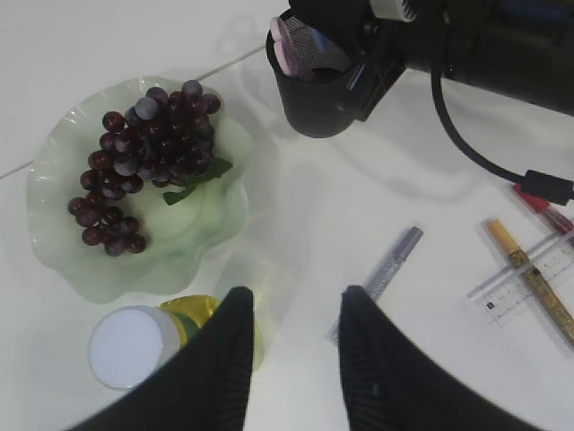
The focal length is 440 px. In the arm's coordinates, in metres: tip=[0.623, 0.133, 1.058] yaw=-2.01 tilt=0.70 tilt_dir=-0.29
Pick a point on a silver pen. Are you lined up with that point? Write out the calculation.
Silver pen: at (387, 268)
Spot straight below the gripper: (331, 337)
Error right in the picture ≈ 0.054 m
Error up in the picture ≈ 0.060 m
Picture right, in the arm's axes = (cos(yaw), sin(yaw)) = (cos(-2.01), sin(-2.01)) = (-0.425, -0.905)
Picture up, in the arm's axes = (-sin(yaw), cos(yaw)) = (0.905, -0.425)
Move = error right × picture right + error up × picture up = 0.054 × (-0.425, -0.905) + 0.060 × (0.905, -0.425) = (0.031, -0.074) m
Target = tip + move = (0.623, 0.133) + (0.031, -0.074) = (0.654, 0.059) m
Distance to move = √(0.031² + (-0.074)²) = 0.080 m
Lined up (within 0.02 m)? 0.080 ≥ 0.02, so no
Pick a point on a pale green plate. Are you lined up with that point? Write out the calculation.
Pale green plate: at (180, 231)
Spot straight below the gripper: (331, 337)
Error right in the picture ≈ -0.147 m
Error up in the picture ≈ 0.101 m
Picture right, in the arm's axes = (cos(yaw), sin(yaw)) = (cos(-2.01), sin(-2.01)) = (-0.425, -0.905)
Picture up, in the arm's axes = (-sin(yaw), cos(yaw)) = (0.905, -0.425)
Move = error right × picture right + error up × picture up = -0.147 × (-0.425, -0.905) + 0.101 × (0.905, -0.425) = (0.154, 0.090) m
Target = tip + move = (0.623, 0.133) + (0.154, 0.090) = (0.777, 0.223) m
Distance to move = √(0.154² + 0.090²) = 0.178 m
Lined up (within 0.02 m)? 0.178 ≥ 0.02, so no
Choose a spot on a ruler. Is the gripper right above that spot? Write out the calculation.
Ruler: at (503, 296)
Spot straight below the gripper: (331, 337)
Error right in the picture ≈ 0.152 m
Error up in the picture ≈ 0.035 m
Picture right, in the arm's axes = (cos(yaw), sin(yaw)) = (cos(-2.01), sin(-2.01)) = (-0.425, -0.905)
Picture up, in the arm's axes = (-sin(yaw), cos(yaw)) = (0.905, -0.425)
Move = error right × picture right + error up × picture up = 0.152 × (-0.425, -0.905) + 0.035 × (0.905, -0.425) = (-0.033, -0.152) m
Target = tip + move = (0.623, 0.133) + (-0.033, -0.152) = (0.590, -0.019) m
Distance to move = √((-0.033)² + (-0.152)²) = 0.156 m
Lined up (within 0.02 m)? 0.156 ≥ 0.02, so no
